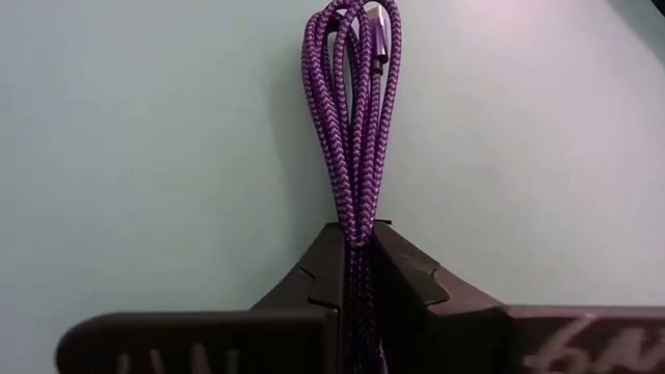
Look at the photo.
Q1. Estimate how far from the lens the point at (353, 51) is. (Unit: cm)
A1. ~12.2 cm.

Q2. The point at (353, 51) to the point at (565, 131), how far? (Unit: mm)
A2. ~97 mm.

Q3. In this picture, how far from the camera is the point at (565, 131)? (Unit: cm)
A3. ~14.1 cm.

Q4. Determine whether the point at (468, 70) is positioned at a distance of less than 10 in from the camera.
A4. Yes.

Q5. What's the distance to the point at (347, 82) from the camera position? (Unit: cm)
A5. ~12.8 cm.

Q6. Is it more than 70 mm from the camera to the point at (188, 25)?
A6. Yes.

